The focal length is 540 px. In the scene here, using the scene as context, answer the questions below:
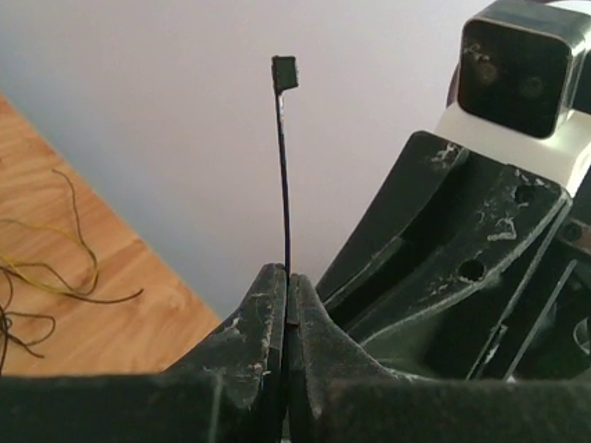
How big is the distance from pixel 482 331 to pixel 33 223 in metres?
0.545

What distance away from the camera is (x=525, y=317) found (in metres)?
0.197

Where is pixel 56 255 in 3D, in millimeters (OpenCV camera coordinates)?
(-263, 37, 588)

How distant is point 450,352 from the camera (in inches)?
7.30

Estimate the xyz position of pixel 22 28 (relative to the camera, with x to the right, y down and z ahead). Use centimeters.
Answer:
(-38.6, -27.3, 74.8)

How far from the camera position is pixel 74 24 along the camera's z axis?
73.5 cm

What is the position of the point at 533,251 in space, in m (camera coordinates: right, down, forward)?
(0.078, 0.010, 0.179)

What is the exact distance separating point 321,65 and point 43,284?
424 mm

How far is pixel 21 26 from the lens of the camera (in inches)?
29.44

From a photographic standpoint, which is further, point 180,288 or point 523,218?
point 180,288

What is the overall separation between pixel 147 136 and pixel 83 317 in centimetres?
30.1

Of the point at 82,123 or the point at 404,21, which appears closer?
the point at 404,21

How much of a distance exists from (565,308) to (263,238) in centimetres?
53.2

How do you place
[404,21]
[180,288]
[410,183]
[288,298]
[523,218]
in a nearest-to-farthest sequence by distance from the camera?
[288,298] < [523,218] < [410,183] < [404,21] < [180,288]

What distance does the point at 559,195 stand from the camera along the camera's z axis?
17.4 cm

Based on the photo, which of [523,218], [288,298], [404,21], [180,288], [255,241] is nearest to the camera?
[288,298]

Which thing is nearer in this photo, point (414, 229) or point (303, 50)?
point (414, 229)

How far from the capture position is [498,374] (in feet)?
0.643

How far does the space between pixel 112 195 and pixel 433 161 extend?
679 mm

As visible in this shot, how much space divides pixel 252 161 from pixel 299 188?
0.249ft

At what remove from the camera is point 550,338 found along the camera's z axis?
288 millimetres

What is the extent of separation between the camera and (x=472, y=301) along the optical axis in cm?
18.4

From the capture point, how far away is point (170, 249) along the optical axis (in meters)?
0.806
